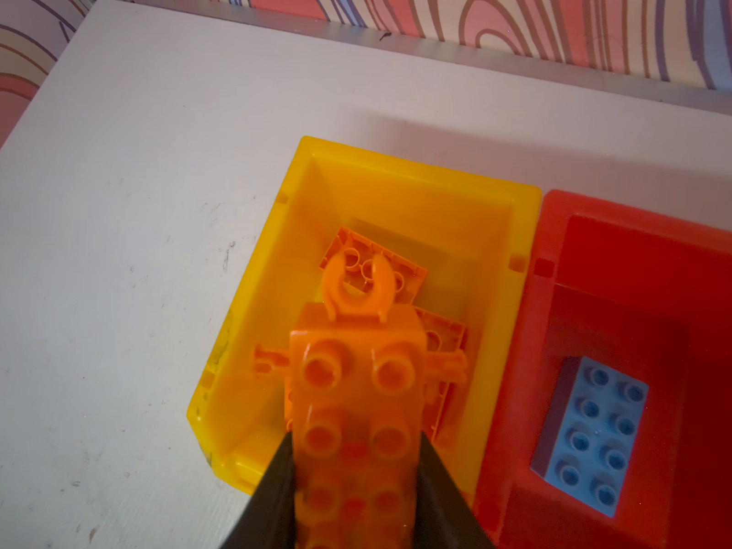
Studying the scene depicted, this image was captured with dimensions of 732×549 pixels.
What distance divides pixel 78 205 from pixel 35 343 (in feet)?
0.39

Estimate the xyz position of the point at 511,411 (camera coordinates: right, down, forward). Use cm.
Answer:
(5.9, 5.2, 12.8)

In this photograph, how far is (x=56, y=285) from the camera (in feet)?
0.83

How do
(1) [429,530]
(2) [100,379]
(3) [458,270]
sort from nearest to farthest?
(1) [429,530] < (3) [458,270] < (2) [100,379]

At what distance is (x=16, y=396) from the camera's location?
0.23 m

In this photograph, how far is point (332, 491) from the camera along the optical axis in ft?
0.23

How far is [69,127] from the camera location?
30.0 centimetres

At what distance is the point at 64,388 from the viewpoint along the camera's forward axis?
0.746ft

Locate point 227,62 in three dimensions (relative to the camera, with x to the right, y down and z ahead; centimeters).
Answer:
(-13.7, -19.4, 29.5)

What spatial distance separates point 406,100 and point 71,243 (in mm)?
316

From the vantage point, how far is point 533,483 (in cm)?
17.6

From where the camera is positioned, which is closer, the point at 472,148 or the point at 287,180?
the point at 287,180

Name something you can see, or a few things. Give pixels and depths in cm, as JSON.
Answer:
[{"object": "yellow bin", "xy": [407, 182], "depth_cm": 15.3}, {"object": "red bin", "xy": [602, 207], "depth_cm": 13.4}]

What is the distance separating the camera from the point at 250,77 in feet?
0.94

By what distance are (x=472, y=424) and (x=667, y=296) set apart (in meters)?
0.13

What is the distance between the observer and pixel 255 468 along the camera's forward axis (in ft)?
0.52

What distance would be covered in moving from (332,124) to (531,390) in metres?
0.23
